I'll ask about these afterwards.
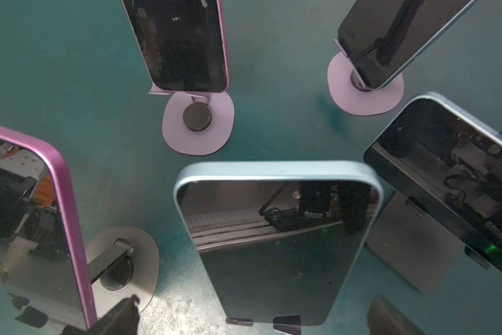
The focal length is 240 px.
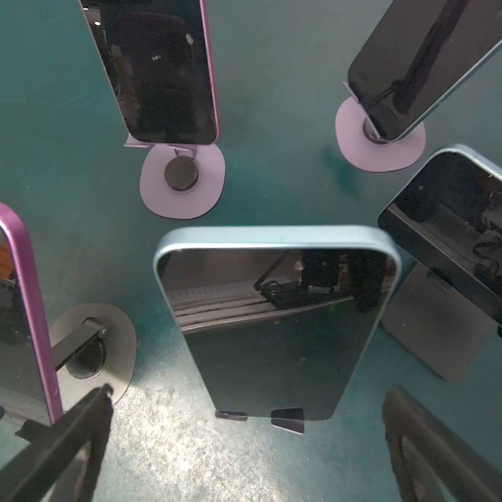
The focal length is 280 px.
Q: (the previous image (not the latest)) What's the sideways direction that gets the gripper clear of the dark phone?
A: right
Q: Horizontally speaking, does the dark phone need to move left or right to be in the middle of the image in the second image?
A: right
